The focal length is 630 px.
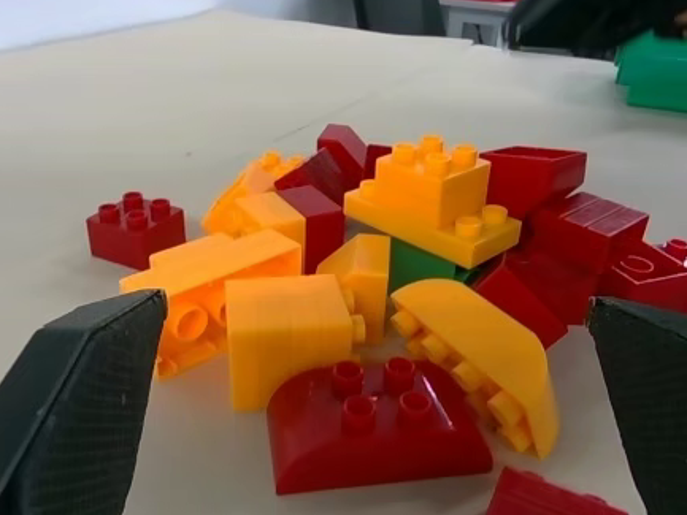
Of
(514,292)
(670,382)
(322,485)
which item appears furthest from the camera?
(514,292)

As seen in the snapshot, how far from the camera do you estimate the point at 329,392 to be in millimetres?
169

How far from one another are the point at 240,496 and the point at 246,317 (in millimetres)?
48

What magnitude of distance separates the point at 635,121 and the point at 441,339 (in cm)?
40.4

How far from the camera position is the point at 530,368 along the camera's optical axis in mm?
168

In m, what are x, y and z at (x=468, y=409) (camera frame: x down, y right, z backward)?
(0.044, 0.036, -0.178)

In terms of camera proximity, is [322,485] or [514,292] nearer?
[322,485]

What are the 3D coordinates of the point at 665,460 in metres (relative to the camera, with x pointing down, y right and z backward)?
(0.026, 0.042, -0.080)

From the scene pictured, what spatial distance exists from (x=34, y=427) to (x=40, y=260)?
8.95 inches

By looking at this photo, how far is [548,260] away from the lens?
225 mm

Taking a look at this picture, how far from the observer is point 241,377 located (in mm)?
178

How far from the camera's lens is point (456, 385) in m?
0.17

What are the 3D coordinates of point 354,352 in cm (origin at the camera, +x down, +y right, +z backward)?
(3.2, 0.4, -20.9)

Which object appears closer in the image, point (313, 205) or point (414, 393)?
point (414, 393)

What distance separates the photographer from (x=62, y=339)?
7.3 cm

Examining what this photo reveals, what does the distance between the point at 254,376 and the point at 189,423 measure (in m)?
0.02

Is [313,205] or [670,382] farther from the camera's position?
[313,205]

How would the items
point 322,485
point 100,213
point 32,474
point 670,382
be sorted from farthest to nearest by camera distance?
point 100,213 → point 322,485 → point 670,382 → point 32,474

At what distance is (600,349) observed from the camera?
100 mm

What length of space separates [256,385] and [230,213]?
101mm

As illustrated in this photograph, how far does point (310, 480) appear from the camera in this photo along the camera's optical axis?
0.512 ft

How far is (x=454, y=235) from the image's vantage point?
211mm
